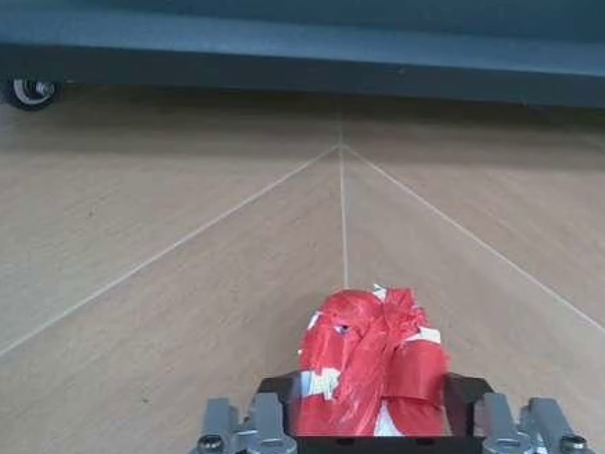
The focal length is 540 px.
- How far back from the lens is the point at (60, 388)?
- approximately 23.7 centimeters
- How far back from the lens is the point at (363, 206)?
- approximately 31.6 centimeters
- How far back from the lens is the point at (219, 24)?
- approximately 27.2 centimeters
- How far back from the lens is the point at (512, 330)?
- approximately 26.5 centimeters
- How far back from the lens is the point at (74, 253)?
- approximately 28.4 centimeters
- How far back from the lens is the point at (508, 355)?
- approximately 25.6 centimeters
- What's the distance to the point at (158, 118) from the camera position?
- approximately 35.8 centimeters
